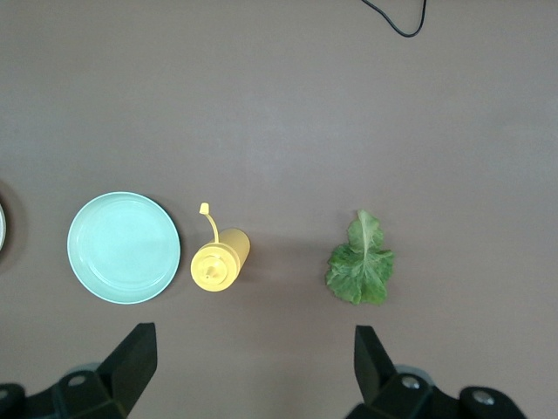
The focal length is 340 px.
Prompt: the mint-green plate at pixel (123, 237) or the yellow squeeze bottle at pixel (218, 262) nearer to camera
Response: The yellow squeeze bottle sits closer.

Prompt: How long does the green lettuce leaf at pixel (361, 268) measure from end to end (cm)?
Response: It's 15.8cm long.

Prompt: Quick check: the mint-green plate at pixel (123, 237) wider than 9cm? Answer yes or no.
Response: Yes.

Prompt: Estimate the green lettuce leaf at pixel (361, 268)'s real width, not how big it looks in the image. (in cm)
Response: Around 10.9cm, I'd say.

